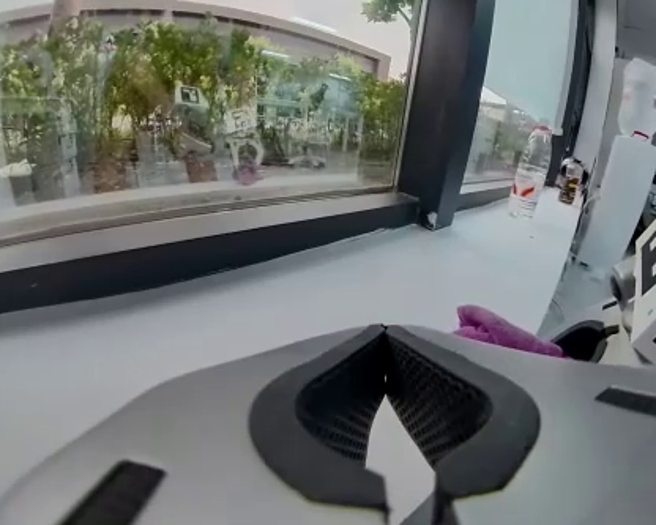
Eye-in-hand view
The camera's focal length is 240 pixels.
> Can you tell how far the spot at (503, 46) is from the camera, in cm? Answer in JSON.
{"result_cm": 43.7}
> Which of the spot at (292, 89) and the spot at (565, 48) is the camera farther from? Answer in JSON.
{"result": "spot at (565, 48)"}
> please estimate depth for the spot at (410, 294)
(Unit: cm) Answer in JSON.
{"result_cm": 29.2}
> Tell me the distance from the viewpoint to the spot at (379, 278). (Unit: cm) Answer in JSON.
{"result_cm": 31.7}
> Using depth, how far is the spot at (410, 294) from the spot at (379, 278), in cm? Answer in JSON.
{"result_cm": 4.7}
> I want to know how far the spot at (453, 276) is from the camera. (Unit: cm) Answer in JSON.
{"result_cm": 32.2}
> Is it more than 10 cm from the camera to the spot at (208, 62)? Answer in JSON.
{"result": true}
